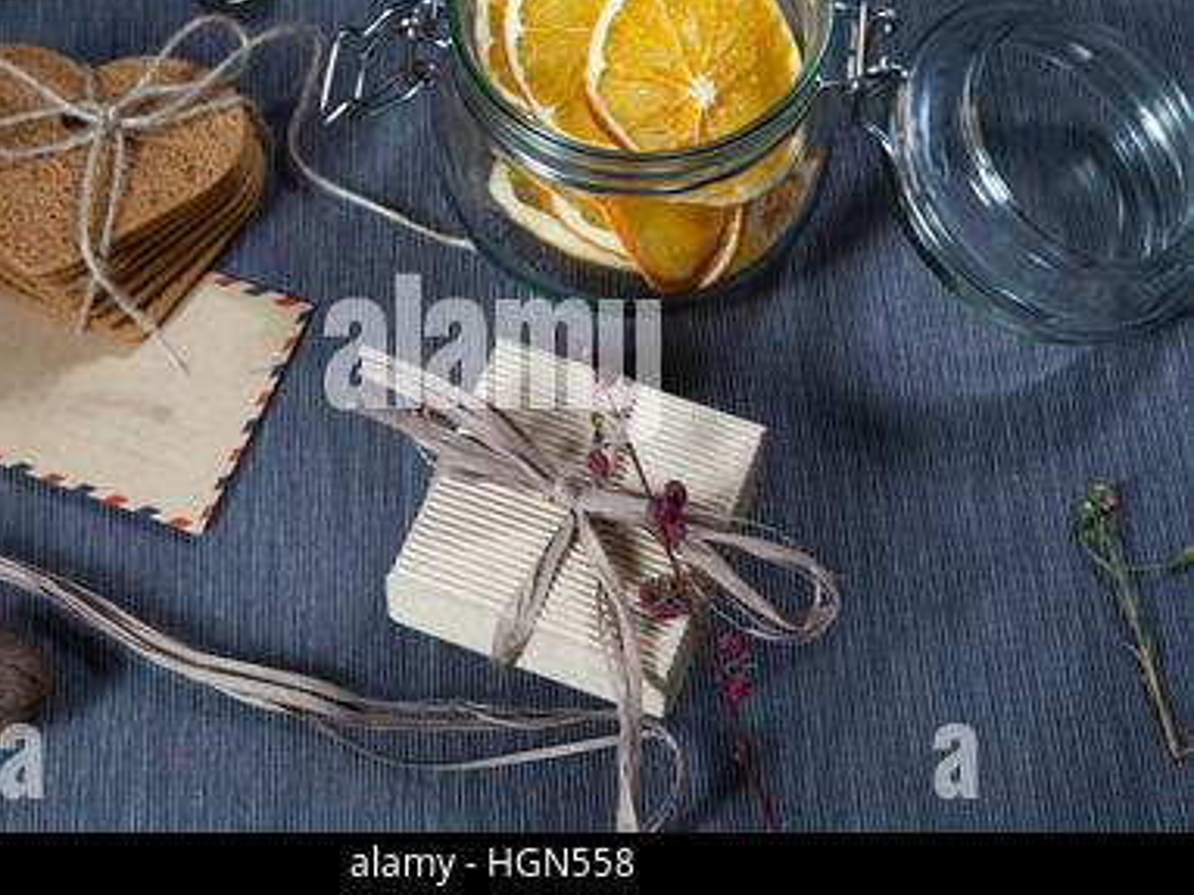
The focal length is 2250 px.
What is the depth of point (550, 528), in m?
0.537
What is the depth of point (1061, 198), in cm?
58.6
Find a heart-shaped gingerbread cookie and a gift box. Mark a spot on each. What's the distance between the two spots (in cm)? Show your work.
Heart-shaped gingerbread cookie: pixel (48, 188), depth: about 56.9 cm
Gift box: pixel (522, 525), depth: about 53.7 cm
Offset across the image: about 14.6 cm
Depth offset = 56.9 - 53.7 = 3.2 cm
Straight-line distance = sqrt(offset across the image^2 + depth offset^2) = sqrt(14.6^2 + 3.2^2) = 14.9 cm
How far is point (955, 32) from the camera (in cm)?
56.9
